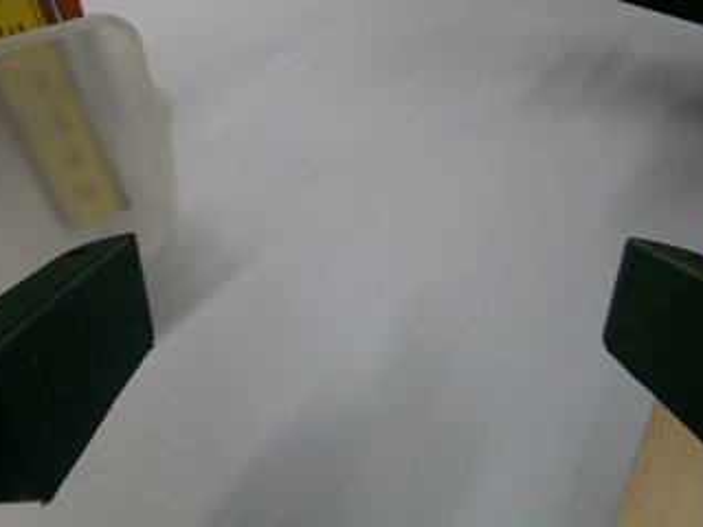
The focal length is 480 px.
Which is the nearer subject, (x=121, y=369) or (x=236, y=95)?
(x=121, y=369)

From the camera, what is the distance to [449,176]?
0.802ft

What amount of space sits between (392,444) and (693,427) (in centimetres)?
9.1

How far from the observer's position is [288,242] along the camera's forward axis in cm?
20.3

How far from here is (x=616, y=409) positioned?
167 millimetres

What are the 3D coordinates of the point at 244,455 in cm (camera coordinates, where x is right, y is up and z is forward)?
(-3.3, -5.9, 14.4)

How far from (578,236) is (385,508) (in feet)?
0.51

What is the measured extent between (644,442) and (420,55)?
26.6 centimetres

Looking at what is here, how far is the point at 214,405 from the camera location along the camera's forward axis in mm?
154

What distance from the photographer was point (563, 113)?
0.969ft

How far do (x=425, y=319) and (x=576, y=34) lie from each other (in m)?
0.31

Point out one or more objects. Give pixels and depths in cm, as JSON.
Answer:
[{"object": "bin wall", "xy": [20, 187], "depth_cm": 13.4}]

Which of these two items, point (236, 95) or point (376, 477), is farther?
point (236, 95)

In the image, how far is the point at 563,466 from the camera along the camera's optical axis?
152mm

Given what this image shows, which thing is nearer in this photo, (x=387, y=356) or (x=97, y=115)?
(x=97, y=115)

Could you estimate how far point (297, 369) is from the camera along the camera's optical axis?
0.17 metres

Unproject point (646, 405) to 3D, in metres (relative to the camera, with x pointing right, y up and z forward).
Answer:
(0.105, -0.050, 0.169)

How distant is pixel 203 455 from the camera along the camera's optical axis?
14.3 centimetres
